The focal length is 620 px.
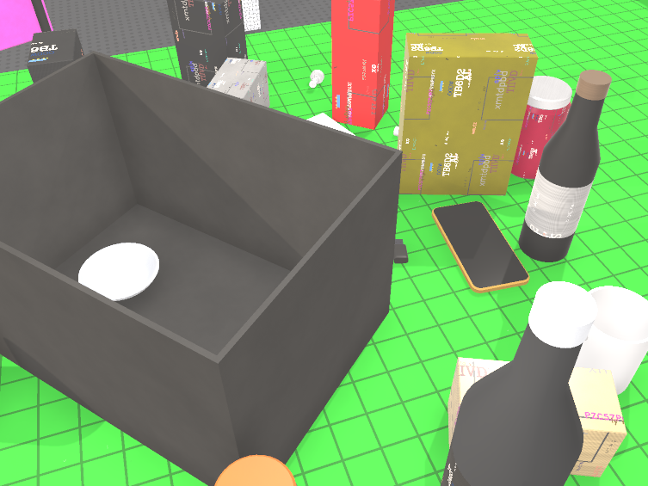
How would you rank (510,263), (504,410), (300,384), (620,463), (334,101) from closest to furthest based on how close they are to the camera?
(504,410) < (300,384) < (620,463) < (510,263) < (334,101)

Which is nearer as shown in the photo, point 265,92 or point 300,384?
point 300,384

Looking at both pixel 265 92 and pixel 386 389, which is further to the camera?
pixel 265 92

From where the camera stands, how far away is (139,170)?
78.4cm

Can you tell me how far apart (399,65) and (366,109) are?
213mm

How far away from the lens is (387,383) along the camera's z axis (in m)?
0.631

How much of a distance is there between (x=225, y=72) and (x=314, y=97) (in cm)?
16.5

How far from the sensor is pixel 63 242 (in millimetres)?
748

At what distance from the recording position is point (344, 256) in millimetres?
514

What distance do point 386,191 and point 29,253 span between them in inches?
16.77

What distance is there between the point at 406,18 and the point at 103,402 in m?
0.973

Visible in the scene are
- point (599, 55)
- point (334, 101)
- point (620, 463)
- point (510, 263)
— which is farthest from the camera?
point (599, 55)

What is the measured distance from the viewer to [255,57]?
44.79 inches

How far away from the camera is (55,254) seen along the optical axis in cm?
74.4

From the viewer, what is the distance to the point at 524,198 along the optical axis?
0.837m

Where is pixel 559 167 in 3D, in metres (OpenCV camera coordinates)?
(0.251, -0.081, 0.659)

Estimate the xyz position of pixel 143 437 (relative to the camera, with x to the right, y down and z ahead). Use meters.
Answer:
(-0.165, 0.178, 0.573)

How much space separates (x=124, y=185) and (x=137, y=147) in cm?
7.1

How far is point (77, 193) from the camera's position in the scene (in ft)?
2.430

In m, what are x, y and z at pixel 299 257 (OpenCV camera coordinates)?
(-0.029, 0.017, 0.717)

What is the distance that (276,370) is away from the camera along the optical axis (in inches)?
18.63

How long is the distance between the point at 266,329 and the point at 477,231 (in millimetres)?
425

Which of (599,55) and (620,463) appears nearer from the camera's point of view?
(620,463)
